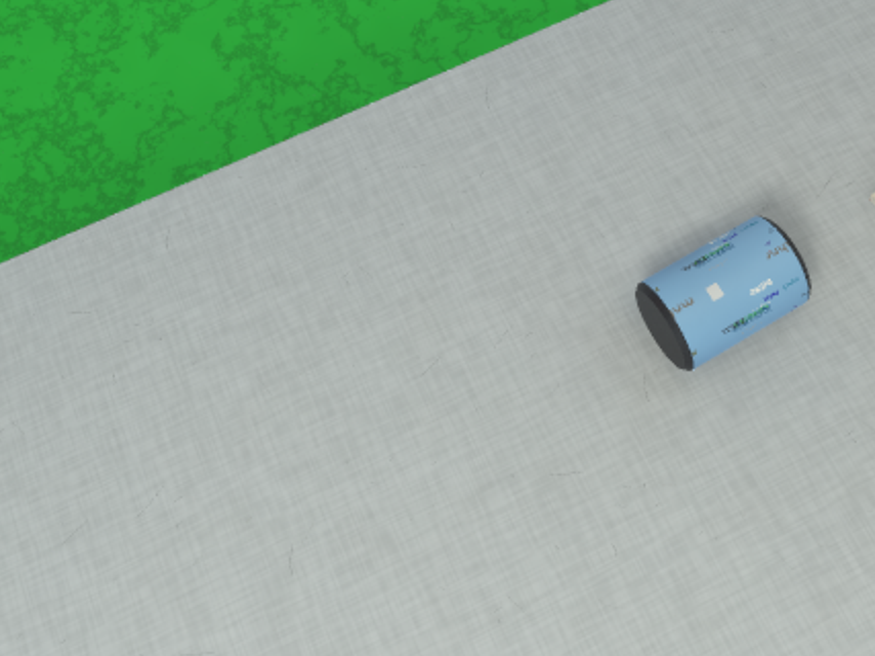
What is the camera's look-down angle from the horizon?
68°
